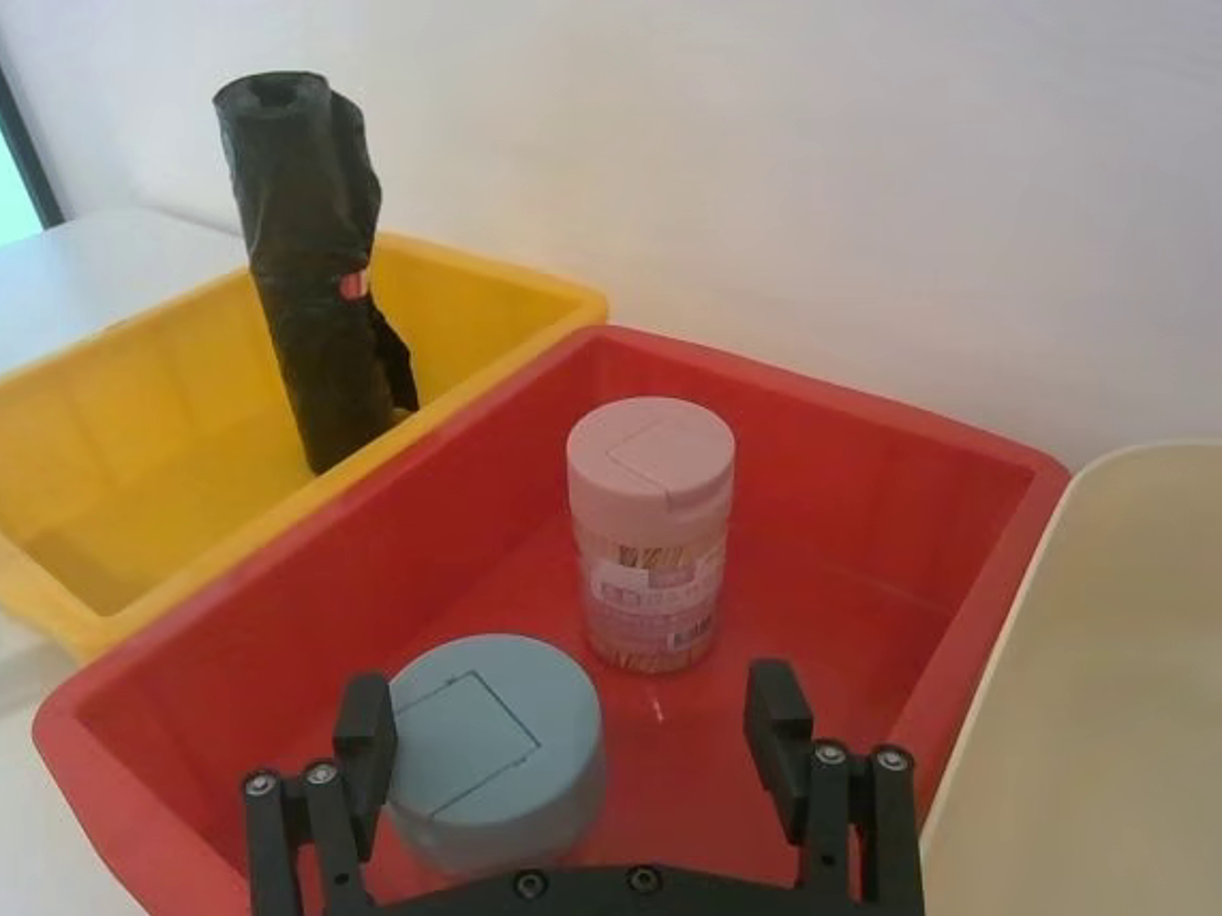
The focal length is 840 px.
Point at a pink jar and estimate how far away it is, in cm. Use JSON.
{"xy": [645, 542], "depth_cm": 24.0}
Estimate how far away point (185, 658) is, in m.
0.224
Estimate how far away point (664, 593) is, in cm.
25.3
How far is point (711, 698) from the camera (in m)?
0.273
